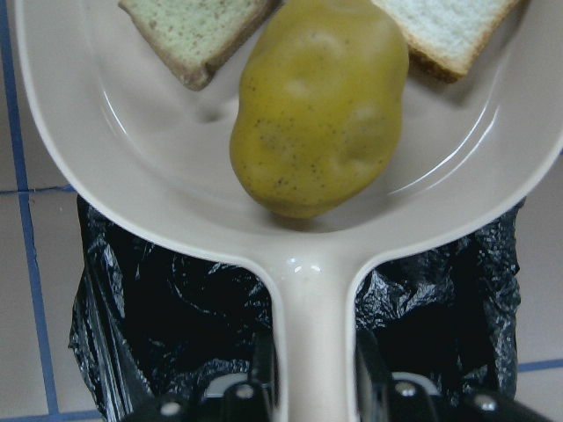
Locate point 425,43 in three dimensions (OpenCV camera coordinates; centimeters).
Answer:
(7.1, -8.4, 20.5)

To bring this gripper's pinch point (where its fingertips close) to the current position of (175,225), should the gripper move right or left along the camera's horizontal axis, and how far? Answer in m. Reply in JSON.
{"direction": "left", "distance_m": 0.060}

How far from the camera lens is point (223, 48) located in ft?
0.682

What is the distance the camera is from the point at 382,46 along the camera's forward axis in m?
0.168

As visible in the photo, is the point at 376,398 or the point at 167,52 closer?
the point at 376,398

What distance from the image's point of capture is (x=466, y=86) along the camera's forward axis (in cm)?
21.5

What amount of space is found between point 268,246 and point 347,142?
5.5cm

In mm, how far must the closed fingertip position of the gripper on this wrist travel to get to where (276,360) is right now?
18

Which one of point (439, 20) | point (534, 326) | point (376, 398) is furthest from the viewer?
point (534, 326)

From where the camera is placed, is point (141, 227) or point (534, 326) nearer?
point (141, 227)

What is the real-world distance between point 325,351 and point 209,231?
0.077 meters

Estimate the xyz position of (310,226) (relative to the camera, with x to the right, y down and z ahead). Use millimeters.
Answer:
(14, 8, 208)

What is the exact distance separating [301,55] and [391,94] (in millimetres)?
41

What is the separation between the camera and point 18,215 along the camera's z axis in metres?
0.399

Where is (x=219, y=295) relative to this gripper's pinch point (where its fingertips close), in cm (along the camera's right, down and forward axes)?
(-6.5, 1.4, 18.4)

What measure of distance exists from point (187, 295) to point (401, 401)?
26.1 centimetres

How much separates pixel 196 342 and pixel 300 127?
0.243 meters

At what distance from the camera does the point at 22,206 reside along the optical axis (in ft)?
1.308

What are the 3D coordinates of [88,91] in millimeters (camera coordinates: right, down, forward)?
(-99, -61, 208)

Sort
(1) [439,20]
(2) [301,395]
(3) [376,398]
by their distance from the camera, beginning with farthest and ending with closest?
(1) [439,20]
(2) [301,395]
(3) [376,398]

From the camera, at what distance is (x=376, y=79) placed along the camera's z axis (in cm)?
16.7

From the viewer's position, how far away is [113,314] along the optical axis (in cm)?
34.2

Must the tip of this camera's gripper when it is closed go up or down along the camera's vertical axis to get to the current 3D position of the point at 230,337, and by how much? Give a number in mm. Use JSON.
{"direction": "down", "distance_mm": 49}

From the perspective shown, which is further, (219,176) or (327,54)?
(219,176)

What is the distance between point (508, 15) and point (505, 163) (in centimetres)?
8.3

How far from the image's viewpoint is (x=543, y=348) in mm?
443

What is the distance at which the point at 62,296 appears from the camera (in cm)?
40.8
